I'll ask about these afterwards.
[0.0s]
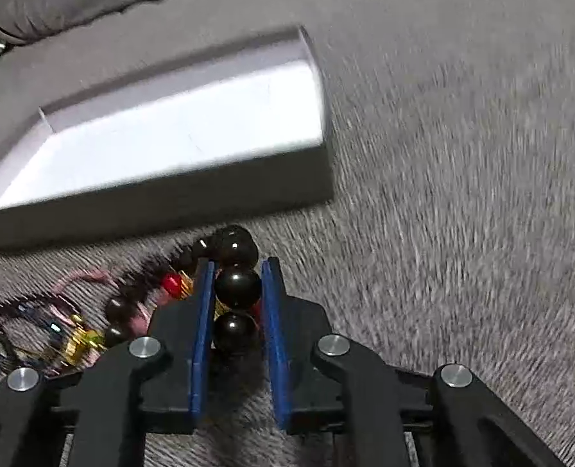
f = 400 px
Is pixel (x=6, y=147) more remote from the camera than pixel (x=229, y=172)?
Yes.

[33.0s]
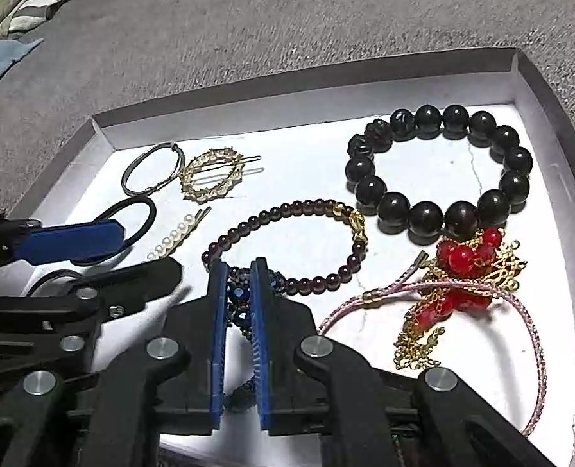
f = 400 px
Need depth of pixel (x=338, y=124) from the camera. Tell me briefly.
In camera coordinates, pixel (x=338, y=124) has a depth of 22.0 cm.

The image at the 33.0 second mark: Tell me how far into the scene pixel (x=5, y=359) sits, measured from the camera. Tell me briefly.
Pixel (x=5, y=359) is at a depth of 9.0 cm.

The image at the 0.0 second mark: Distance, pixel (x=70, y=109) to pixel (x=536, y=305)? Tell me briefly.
A straight line from pixel (x=70, y=109) to pixel (x=536, y=305) would be 41.9 cm long.

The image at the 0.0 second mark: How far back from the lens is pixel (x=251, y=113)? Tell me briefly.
The camera is separated from pixel (x=251, y=113) by 27.9 cm.

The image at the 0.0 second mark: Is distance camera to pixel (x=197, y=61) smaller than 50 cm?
Yes.

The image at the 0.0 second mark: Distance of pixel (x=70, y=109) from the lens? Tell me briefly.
Pixel (x=70, y=109) has a depth from the camera of 35.1 cm.

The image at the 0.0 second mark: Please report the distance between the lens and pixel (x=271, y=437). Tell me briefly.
From the lens, pixel (x=271, y=437) is about 12.7 cm away.

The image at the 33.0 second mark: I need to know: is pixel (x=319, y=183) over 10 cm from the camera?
Yes.

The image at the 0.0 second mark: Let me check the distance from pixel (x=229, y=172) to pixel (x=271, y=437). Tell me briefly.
The real-world distance between pixel (x=229, y=172) and pixel (x=271, y=437) is approximately 11.6 cm.

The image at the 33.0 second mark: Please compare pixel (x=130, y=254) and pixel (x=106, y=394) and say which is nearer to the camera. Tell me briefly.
Between pixel (x=130, y=254) and pixel (x=106, y=394), the one closer to the camera is pixel (x=106, y=394).

